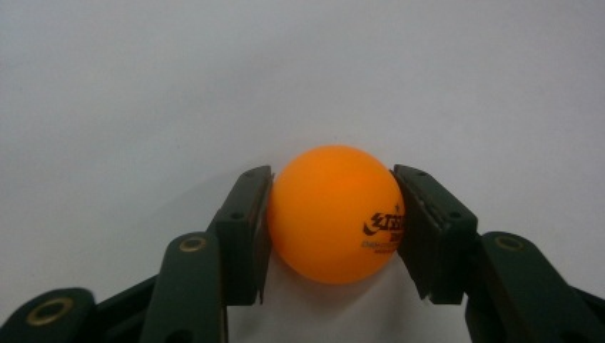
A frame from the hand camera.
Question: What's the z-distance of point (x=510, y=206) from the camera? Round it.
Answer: 12 centimetres

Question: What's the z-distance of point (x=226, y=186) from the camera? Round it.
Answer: 12 centimetres

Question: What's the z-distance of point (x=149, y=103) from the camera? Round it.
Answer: 13 centimetres

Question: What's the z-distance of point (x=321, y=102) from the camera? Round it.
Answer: 14 centimetres

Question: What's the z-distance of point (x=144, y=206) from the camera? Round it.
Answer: 11 centimetres

